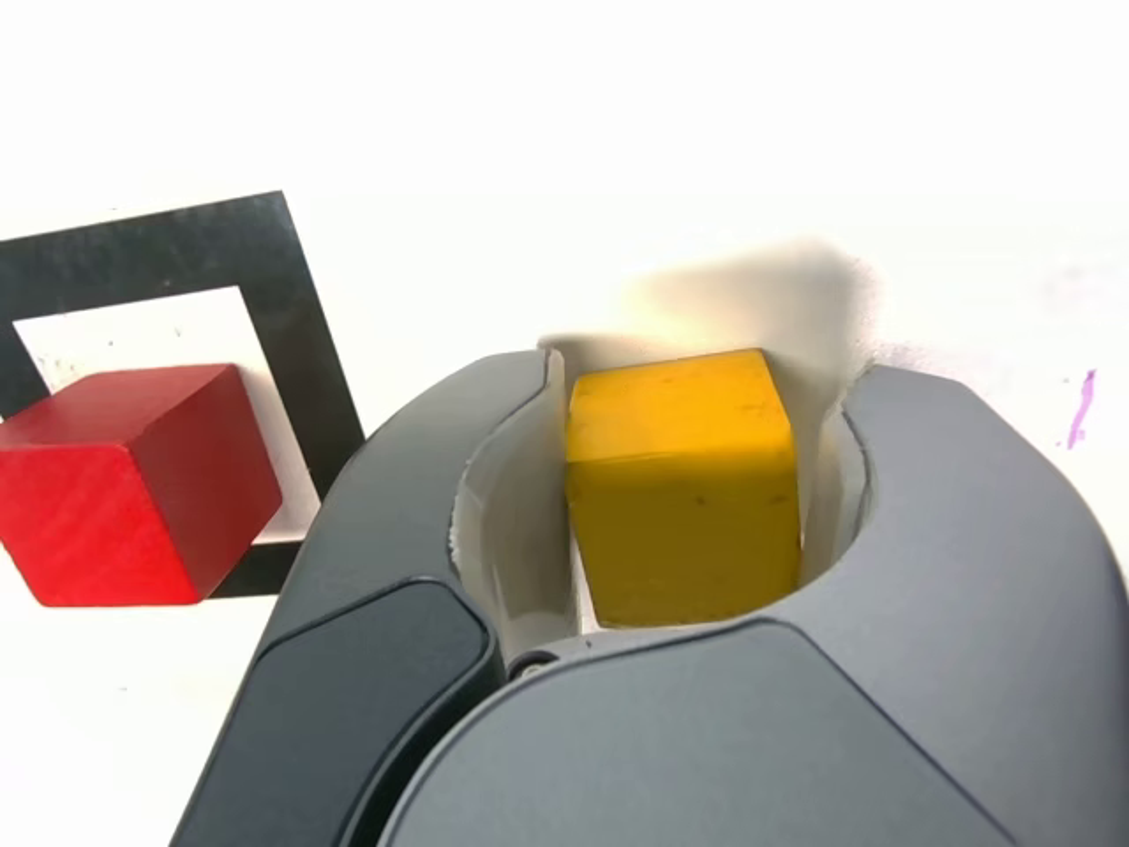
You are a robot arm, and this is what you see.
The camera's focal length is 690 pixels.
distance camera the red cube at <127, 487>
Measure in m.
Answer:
About 0.13 meters.
